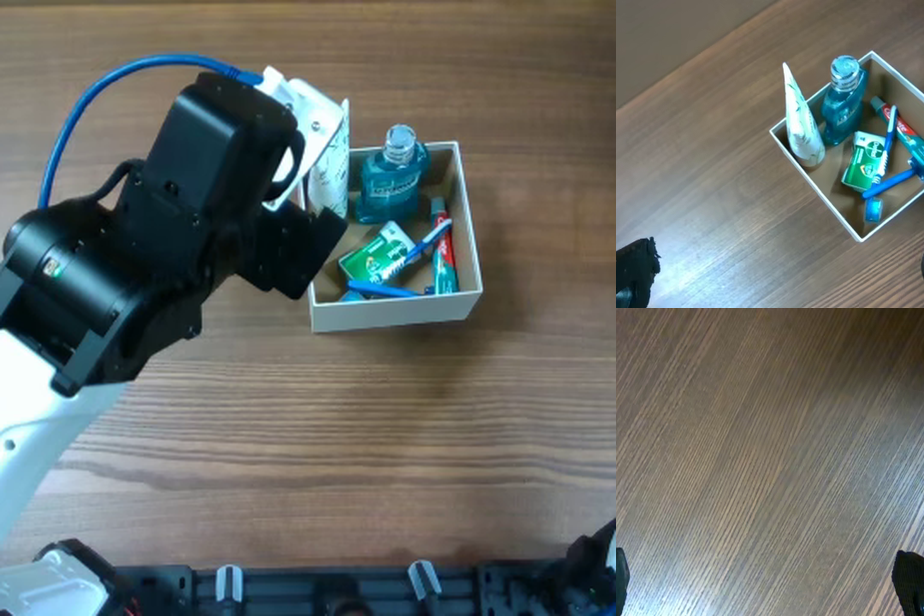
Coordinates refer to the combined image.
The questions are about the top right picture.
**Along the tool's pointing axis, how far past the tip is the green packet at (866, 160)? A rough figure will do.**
~303 millimeters

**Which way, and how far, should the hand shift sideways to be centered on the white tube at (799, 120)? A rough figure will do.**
9 millimeters to the right

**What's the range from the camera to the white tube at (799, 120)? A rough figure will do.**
~285 millimeters

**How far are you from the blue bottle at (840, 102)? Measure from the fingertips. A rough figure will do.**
~270 millimeters

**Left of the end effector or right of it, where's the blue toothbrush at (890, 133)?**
Right

